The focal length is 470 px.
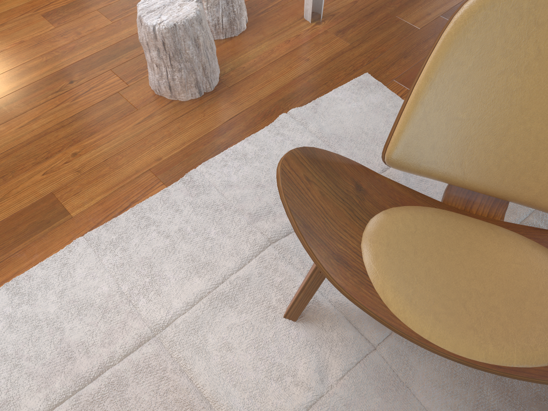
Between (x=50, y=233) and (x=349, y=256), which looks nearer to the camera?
(x=349, y=256)

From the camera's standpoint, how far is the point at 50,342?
1.32 meters

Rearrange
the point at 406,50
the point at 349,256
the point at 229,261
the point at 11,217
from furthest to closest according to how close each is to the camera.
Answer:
the point at 406,50 → the point at 11,217 → the point at 229,261 → the point at 349,256

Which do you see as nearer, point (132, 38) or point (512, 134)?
point (512, 134)

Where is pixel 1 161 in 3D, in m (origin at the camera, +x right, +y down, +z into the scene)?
(-0.98, -0.16, 1.71)

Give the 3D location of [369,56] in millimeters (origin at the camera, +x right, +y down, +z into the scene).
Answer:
(420, -655, 2085)

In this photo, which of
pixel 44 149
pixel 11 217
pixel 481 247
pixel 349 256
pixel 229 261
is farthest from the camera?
pixel 44 149

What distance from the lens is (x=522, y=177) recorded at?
1215 mm

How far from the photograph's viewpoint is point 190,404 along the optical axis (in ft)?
3.99

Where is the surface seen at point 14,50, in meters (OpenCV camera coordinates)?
(-1.15, -0.69, 2.09)

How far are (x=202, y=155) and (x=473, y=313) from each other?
108 cm

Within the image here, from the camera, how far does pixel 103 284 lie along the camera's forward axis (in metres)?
1.42

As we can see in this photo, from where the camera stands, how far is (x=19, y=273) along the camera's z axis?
1.45 m

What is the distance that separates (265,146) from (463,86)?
77cm

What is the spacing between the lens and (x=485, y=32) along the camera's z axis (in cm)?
112

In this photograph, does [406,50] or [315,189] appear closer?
[315,189]

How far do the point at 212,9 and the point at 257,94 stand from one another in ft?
1.47

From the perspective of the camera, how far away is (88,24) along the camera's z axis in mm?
2211

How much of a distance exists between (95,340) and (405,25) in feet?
6.17

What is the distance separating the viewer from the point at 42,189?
5.37 ft

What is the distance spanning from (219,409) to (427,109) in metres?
0.92

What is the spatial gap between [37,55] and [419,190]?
171 centimetres

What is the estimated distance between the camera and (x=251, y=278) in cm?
143
